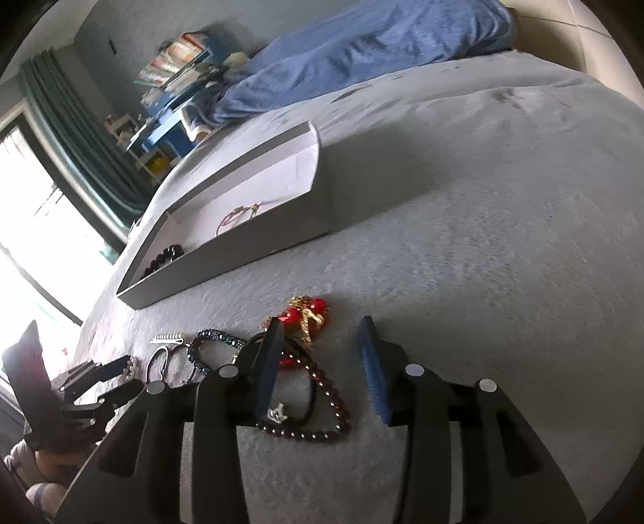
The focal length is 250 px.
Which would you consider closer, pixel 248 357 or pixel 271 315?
pixel 248 357

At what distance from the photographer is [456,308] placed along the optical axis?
105 millimetres

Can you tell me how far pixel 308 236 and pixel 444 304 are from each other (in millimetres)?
108

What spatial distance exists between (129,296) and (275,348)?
0.254m

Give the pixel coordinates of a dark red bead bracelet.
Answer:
(322, 407)

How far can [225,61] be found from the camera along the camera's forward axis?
44.64 inches

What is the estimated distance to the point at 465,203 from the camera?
5.51 inches

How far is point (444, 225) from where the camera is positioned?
5.45 inches

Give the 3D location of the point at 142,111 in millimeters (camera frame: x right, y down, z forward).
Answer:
(-1517, -1320, 1414)

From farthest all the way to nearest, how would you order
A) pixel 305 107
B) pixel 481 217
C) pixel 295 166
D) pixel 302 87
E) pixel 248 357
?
pixel 302 87 > pixel 305 107 > pixel 295 166 > pixel 481 217 > pixel 248 357

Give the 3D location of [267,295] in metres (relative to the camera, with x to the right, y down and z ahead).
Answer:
(-0.036, 0.021, 0.170)

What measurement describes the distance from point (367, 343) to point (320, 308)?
0.149 feet

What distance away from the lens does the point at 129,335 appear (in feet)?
0.780

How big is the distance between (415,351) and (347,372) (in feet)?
0.112

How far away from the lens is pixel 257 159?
12.52 inches

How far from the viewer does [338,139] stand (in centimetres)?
30.4

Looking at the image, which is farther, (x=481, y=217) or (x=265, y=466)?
(x=481, y=217)

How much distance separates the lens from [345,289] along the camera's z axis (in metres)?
0.143
